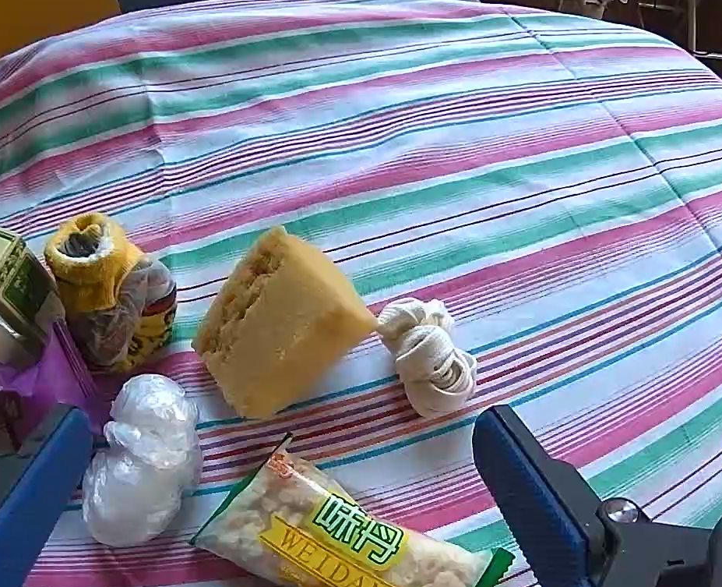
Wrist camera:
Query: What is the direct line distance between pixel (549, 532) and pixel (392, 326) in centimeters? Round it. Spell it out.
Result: twelve centimetres
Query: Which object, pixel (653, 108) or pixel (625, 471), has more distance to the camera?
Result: pixel (653, 108)
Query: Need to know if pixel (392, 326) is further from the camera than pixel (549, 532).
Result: yes
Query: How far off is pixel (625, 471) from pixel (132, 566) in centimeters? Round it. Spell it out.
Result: twenty-two centimetres
